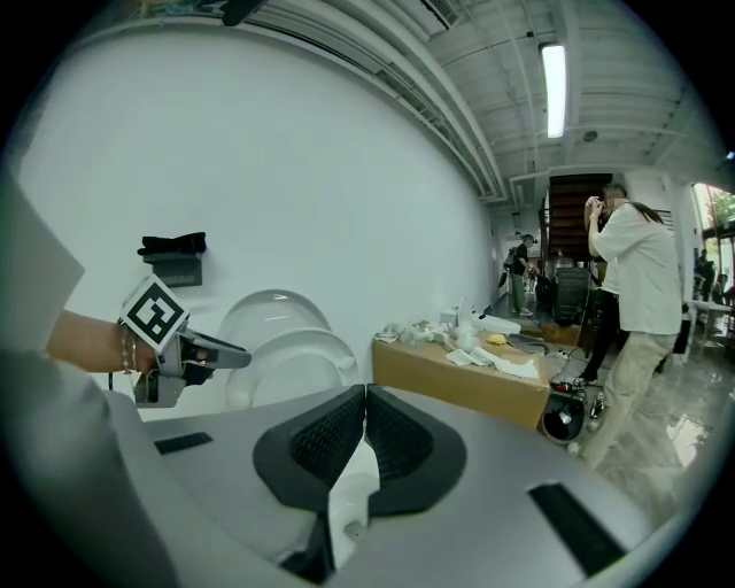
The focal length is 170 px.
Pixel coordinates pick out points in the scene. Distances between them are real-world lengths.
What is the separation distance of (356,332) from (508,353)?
74.4 centimetres

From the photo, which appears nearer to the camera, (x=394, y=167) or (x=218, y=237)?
(x=218, y=237)

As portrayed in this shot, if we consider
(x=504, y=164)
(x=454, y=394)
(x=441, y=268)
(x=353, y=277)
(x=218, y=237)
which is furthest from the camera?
(x=504, y=164)

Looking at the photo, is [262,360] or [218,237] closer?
[262,360]

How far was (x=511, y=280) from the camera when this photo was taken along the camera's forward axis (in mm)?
2682

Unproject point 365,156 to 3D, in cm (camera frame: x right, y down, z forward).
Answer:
(-1.6, -84.8, 87.6)

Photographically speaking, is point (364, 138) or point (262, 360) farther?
point (364, 138)

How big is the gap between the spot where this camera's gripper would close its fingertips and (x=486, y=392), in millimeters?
639

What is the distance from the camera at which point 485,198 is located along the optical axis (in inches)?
104.17

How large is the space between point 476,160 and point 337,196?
2176mm

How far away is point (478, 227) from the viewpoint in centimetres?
249.7

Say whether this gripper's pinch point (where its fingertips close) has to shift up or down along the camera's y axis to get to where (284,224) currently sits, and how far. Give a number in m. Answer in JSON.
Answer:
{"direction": "up", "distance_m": 0.344}

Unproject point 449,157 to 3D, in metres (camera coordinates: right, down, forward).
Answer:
(1.049, -1.813, 1.771)

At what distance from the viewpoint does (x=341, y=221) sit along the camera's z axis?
2.622 feet

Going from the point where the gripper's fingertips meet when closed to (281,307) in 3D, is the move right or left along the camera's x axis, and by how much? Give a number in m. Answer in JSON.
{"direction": "left", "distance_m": 0.249}

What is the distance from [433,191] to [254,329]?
1740mm

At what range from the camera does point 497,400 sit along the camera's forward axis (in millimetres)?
466

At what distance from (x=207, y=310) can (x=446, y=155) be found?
2657mm

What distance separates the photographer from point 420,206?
126.8cm

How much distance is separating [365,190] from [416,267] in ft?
2.064

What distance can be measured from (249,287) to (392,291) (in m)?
0.762

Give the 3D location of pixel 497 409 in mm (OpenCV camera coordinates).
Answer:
(453, 391, 462)

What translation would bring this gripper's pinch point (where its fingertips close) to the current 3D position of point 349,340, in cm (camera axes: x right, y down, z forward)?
(-8.7, 16.2, 74.9)

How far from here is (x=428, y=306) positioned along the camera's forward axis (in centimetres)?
137.1

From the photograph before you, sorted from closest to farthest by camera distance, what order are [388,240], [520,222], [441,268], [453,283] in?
[388,240]
[441,268]
[453,283]
[520,222]

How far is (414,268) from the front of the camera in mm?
1212

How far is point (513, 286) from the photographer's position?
8.694ft
